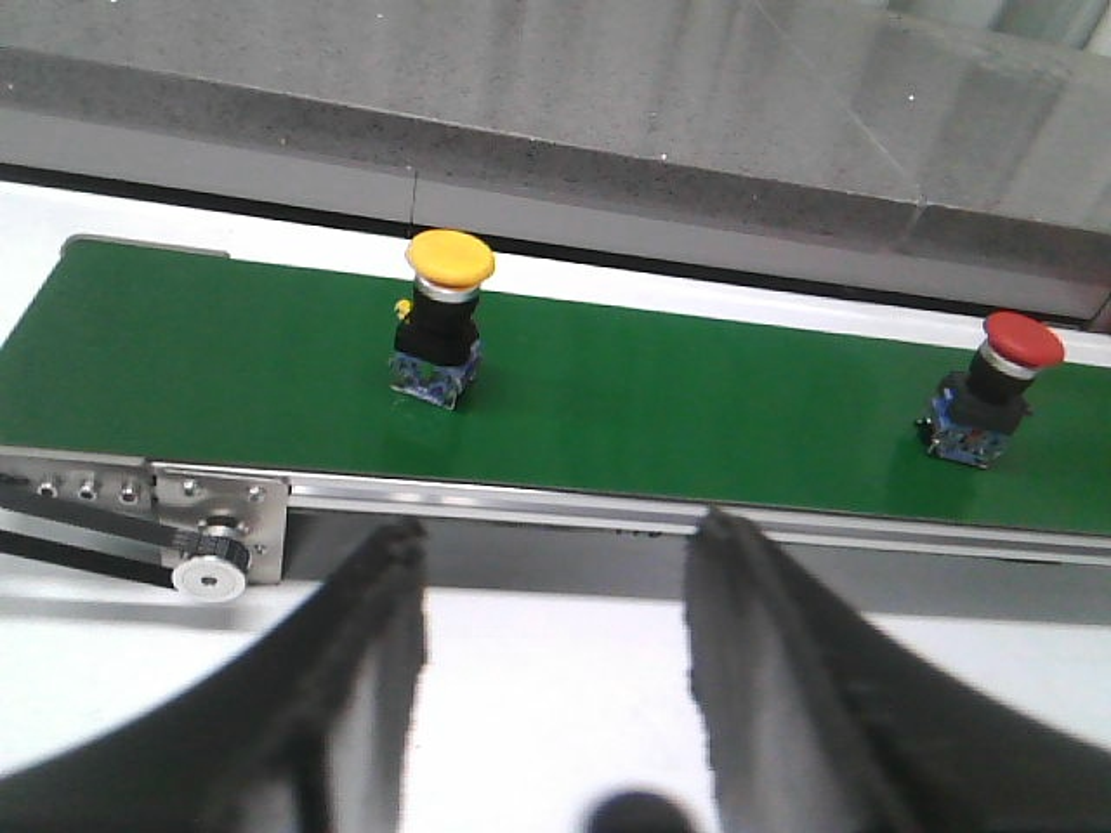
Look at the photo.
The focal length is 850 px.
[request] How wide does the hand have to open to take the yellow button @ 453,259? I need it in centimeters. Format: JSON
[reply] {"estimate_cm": 3}
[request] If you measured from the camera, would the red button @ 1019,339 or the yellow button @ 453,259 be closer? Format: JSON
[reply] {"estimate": "yellow button"}
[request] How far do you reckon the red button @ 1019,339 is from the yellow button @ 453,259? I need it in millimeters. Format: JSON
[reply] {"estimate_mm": 269}
